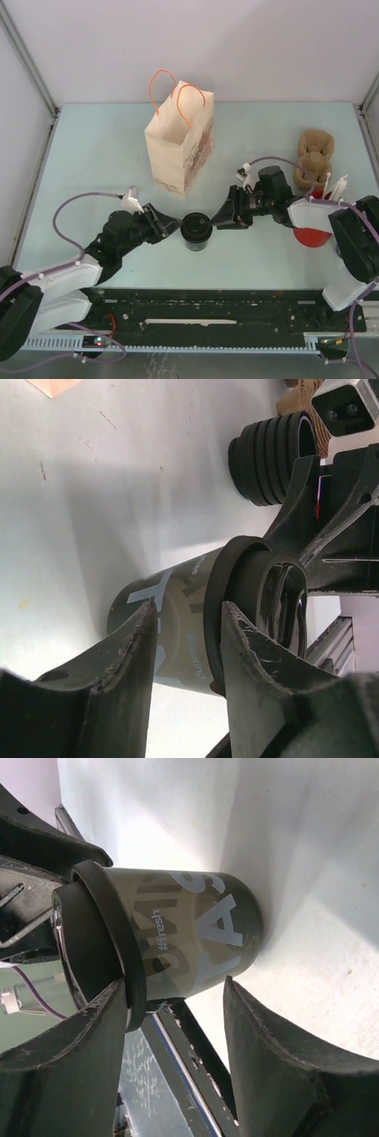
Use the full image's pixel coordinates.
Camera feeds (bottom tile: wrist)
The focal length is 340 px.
I need to know which of pixel 71,1086 and pixel 88,780 is farther from the camera. My answer is pixel 88,780.
I need to know which of pixel 124,863 and the cup at pixel 189,936 is farther from the camera. My answer is pixel 124,863.
I need to know which of pixel 232,856 and pixel 347,896 is farther from the camera. My answer is pixel 232,856.
I need to know which of pixel 290,957 and pixel 126,939 is farther from the camera. My answer is pixel 290,957.
Between the cup at pixel 189,936 and pixel 124,863, what's the distance? My estimate is 25.7 cm.
How far apart are pixel 126,939 and pixel 347,896 in real space, point to point? approx 9.9 cm
